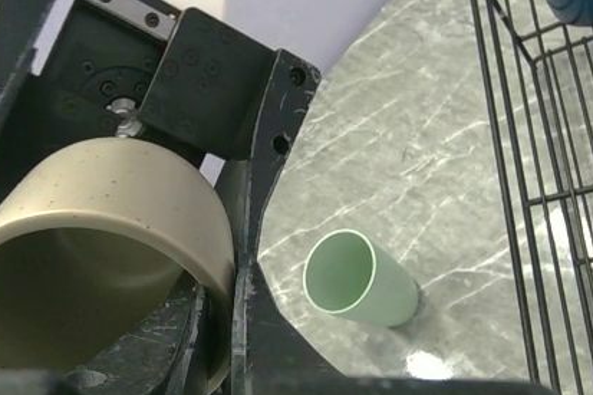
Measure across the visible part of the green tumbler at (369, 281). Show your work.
Real size: about 11.6 cm
Opposite edges: (306, 260), (418, 297)
Size in the image = sqrt((418 - 306)^2 + (297 - 260)^2) = 118 px
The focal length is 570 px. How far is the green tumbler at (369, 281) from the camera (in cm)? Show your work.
Depth = focal length * real size / size in the image = 570 * 11.6 / 118 = 56.0 cm
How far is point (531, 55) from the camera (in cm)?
57.3
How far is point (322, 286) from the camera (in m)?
0.53
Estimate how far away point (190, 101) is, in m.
0.22
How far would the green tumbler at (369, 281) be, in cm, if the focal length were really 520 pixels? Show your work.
Depth = focal length * real size / size in the image = 520 * 11.6 / 118 = 51.1 cm
